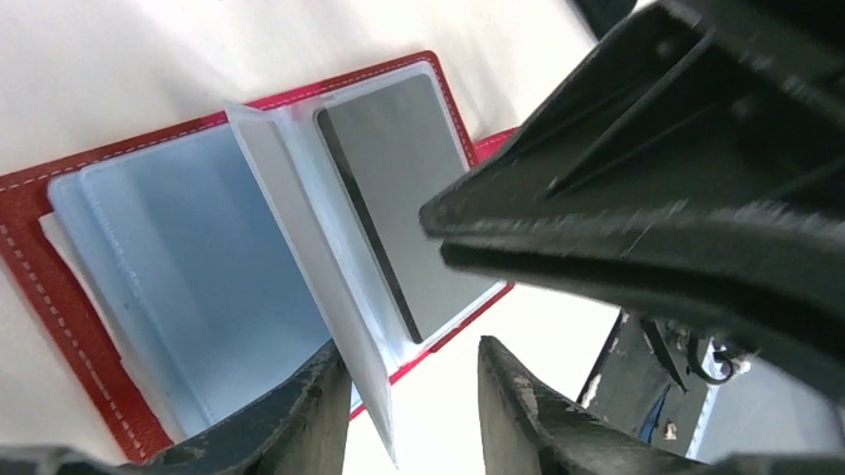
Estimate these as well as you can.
* **the wallet sideways correction (cm; use signs: + is right):** -5
* **the red card holder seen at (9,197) sideways correction (cm; positive means right):** -9
* **remaining gripper advance to the red card holder (cm):** 1
